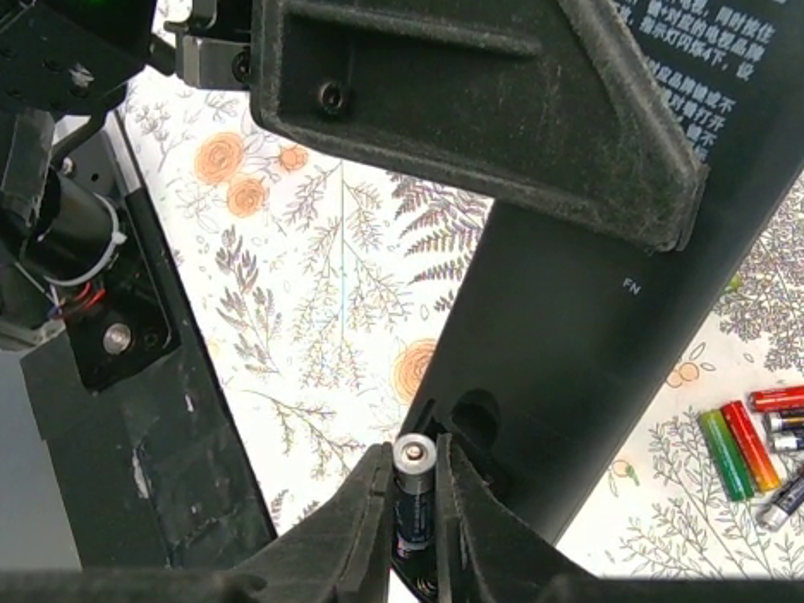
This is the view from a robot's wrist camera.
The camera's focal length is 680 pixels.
> side-to-side offset of the green battery from fingertips
[centimeters]
right: 13.9
> Along the approach axis only, how far from the fingertips to the green battery (centimeters)? Just the number.
9.4
